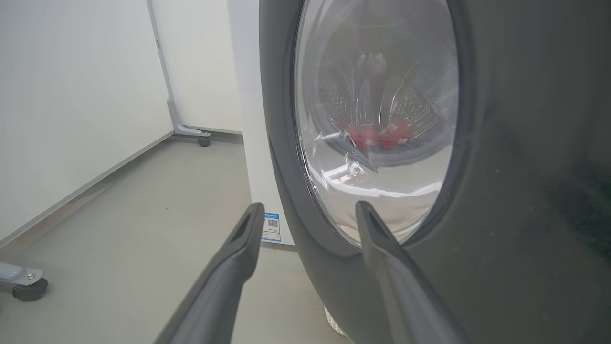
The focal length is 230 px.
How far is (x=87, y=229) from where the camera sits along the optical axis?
53.7 centimetres

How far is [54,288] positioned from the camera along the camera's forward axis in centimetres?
42.3

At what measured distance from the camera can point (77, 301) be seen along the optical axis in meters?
0.419

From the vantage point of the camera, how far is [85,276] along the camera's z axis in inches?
18.01

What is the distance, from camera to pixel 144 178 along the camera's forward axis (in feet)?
2.364

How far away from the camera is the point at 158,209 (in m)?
0.638

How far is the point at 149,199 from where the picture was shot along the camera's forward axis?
0.660 metres

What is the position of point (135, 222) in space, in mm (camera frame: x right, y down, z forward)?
(-441, 101, 588)

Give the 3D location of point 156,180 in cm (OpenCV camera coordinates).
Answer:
(-47.2, -0.8, 72.4)

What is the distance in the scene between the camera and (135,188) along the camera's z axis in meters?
0.680

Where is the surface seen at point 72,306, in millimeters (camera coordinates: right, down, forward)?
(-441, 231, 410)

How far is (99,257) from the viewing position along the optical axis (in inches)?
19.50
